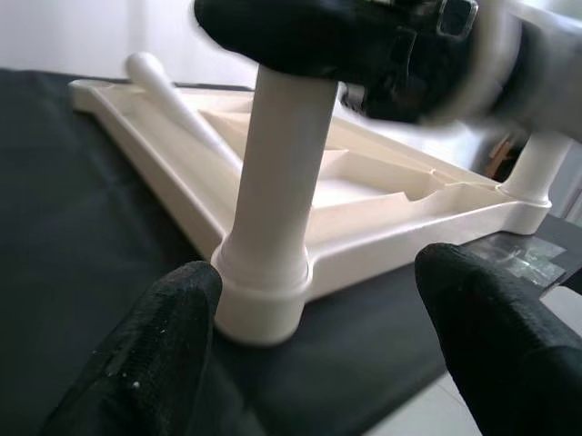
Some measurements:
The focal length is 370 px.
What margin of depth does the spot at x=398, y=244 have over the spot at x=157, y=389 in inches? 8.4 inches
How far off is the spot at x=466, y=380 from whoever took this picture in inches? 3.0 inches
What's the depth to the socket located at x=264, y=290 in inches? 7.3 inches
